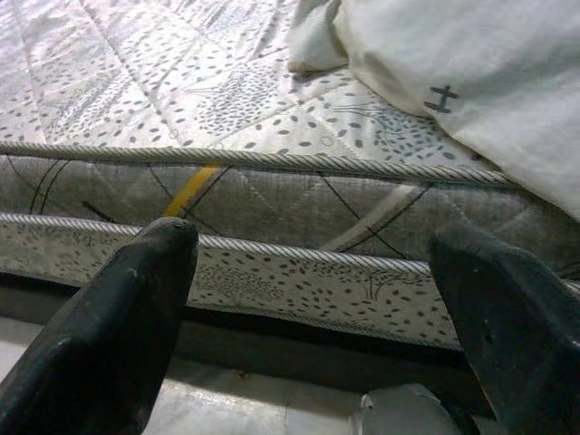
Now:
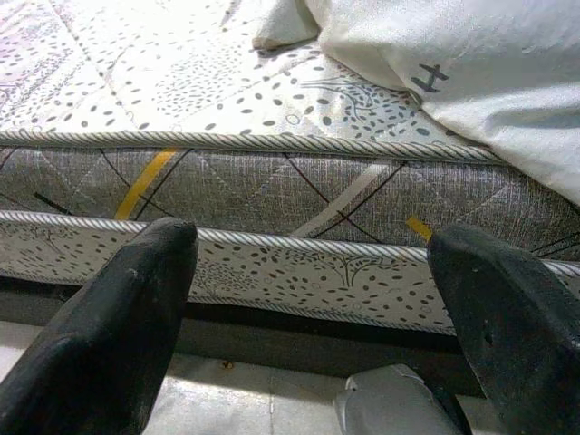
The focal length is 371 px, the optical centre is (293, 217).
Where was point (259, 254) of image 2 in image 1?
[288, 265]
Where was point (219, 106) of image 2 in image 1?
[258, 127]
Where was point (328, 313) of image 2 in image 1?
[348, 326]
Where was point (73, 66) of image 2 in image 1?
[121, 86]
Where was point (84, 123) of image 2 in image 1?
[133, 139]
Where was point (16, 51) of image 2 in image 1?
[69, 71]
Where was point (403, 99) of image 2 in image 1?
[430, 125]
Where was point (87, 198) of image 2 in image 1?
[131, 207]
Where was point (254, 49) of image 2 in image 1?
[289, 73]
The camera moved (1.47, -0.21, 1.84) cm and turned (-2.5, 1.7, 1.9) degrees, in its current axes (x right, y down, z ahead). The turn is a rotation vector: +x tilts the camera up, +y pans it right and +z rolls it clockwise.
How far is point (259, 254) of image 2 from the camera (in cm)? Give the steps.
In image 1: (288, 265)
Lens distortion: small
Corrected for the turn = (288, 265) rotated by (2.5, -1.7, -1.9) degrees = (278, 249)
Disparity in x = 278 - 259 = 19 px
Pixels from centre = 278 - 293 = -15 px
Depth = (focal length * move right - pixels from centre * move ahead) / disparity = (371 * 1.47 - (-15) * 1.84) / 19 = (545.37 - (-27.6)) / 19 = 572.97 / 19 = 30.2 cm
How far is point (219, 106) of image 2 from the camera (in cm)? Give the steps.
In image 1: (258, 127)
Lens distortion: small
Corrected for the turn = (258, 127) rotated by (2.5, -1.7, -1.9) degrees = (243, 111)
Disparity in x = 243 - 219 = 24 px
Pixels from centre = 243 - 293 = -50 px
Depth = (focal length * move right - pixels from centre * move ahead) / disparity = (371 * 1.47 - (-50) * 1.84) / 24 = (545.37 - (-92)) / 24 = 637.37 / 24 = 26.6 cm
